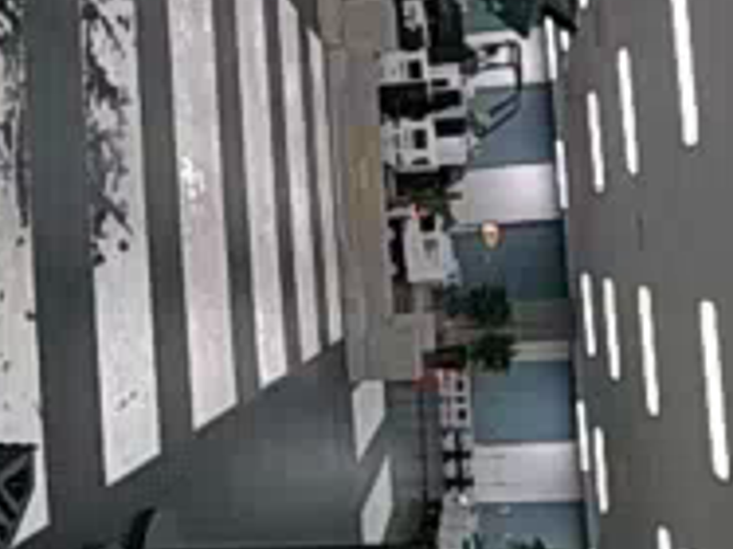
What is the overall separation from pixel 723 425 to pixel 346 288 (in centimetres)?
287.8

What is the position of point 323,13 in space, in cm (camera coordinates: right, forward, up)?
(-32.6, 628.3, 196.7)

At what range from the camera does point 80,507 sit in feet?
7.38

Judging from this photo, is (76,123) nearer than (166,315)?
Yes

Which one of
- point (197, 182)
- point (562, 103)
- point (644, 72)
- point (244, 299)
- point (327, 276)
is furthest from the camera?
point (562, 103)

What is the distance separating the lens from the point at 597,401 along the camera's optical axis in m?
11.68

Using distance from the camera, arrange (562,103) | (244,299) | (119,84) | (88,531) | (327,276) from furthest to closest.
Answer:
(562,103), (327,276), (244,299), (119,84), (88,531)

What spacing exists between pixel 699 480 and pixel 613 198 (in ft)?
11.82

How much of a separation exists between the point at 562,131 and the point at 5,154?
11.80 meters

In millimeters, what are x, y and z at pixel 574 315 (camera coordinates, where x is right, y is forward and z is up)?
(3121, 12985, -600)

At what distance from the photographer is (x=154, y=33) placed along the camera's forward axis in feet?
9.65

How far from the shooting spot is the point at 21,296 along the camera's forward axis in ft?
6.59

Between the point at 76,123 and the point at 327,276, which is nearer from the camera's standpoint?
the point at 76,123

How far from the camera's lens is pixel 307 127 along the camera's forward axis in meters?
5.60

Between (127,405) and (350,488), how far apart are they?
12.989ft

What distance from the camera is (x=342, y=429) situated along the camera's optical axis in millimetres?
6101

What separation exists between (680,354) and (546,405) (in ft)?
19.77

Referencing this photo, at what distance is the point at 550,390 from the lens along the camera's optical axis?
1306.6 centimetres

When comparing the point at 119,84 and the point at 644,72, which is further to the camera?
the point at 644,72

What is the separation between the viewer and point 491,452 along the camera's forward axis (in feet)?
43.19

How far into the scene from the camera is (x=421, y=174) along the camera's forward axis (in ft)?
34.49

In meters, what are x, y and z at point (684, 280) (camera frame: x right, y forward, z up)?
(2.530, 6.866, -0.037)

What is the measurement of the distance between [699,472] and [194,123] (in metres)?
5.25
